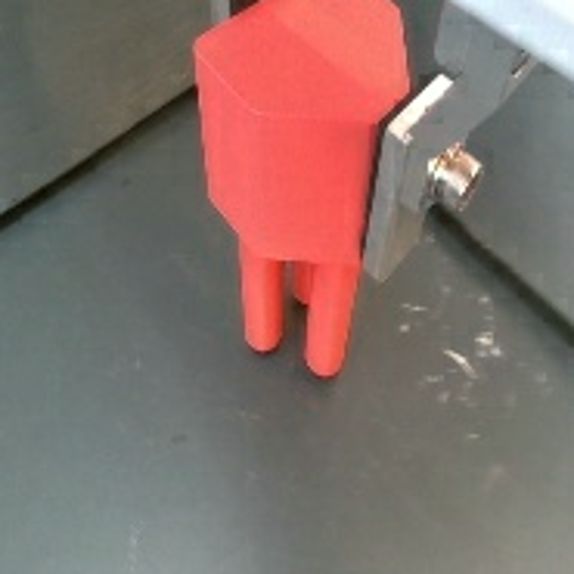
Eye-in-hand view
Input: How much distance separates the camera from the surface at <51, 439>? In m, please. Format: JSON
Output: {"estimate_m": 0.185}
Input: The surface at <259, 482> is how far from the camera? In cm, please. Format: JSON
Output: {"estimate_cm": 18.1}
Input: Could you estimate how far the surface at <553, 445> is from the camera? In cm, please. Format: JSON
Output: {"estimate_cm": 19.2}
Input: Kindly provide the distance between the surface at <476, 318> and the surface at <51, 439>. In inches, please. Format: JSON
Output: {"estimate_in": 7.1}
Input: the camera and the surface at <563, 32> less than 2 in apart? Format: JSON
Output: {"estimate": false}
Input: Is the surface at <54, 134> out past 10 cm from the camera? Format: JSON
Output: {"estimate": true}
